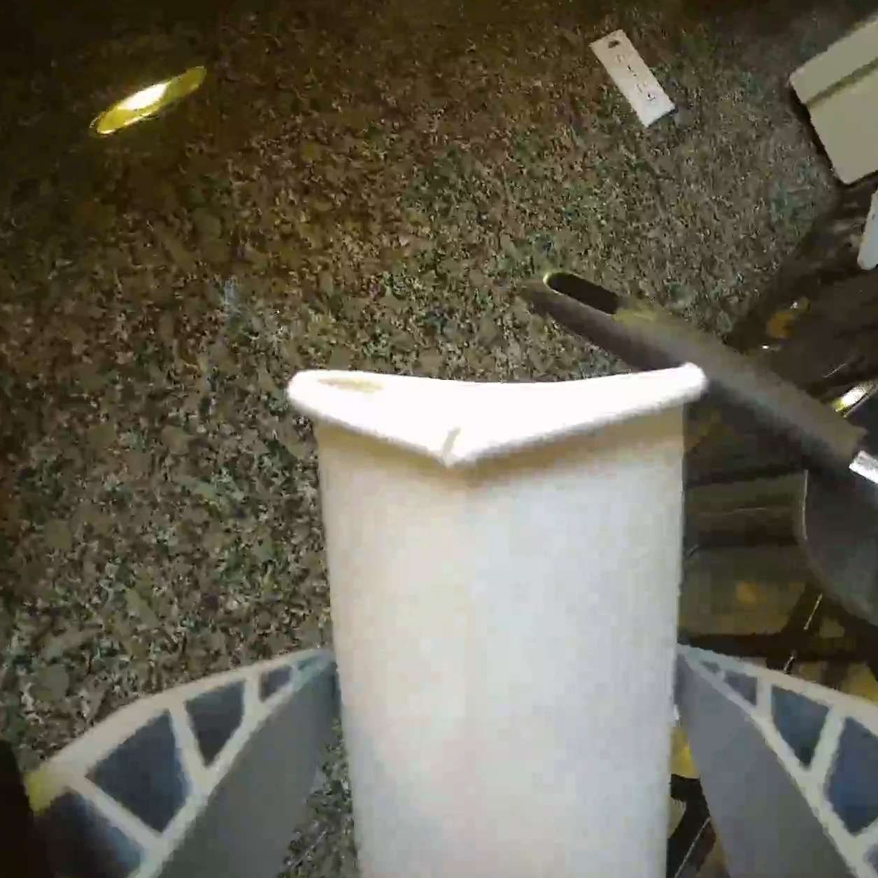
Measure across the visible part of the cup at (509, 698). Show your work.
Physical size ≈ 5.1 cm
Edge pixels: (339, 702), (674, 696)
Size in the image = sqrt((674 - 339)^2 + (702 - 696)^2) = 335 px
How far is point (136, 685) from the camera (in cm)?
40.4
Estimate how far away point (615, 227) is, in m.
0.70
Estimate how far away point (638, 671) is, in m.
0.10
